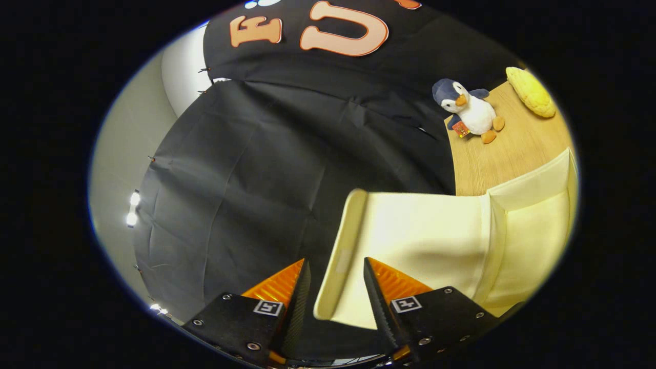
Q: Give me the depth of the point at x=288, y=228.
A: around 643 millimetres
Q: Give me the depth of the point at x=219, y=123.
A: around 664 millimetres
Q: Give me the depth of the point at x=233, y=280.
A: around 527 millimetres
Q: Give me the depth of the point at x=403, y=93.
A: around 563 millimetres
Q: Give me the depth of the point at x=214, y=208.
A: around 588 millimetres
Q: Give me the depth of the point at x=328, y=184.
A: around 715 millimetres
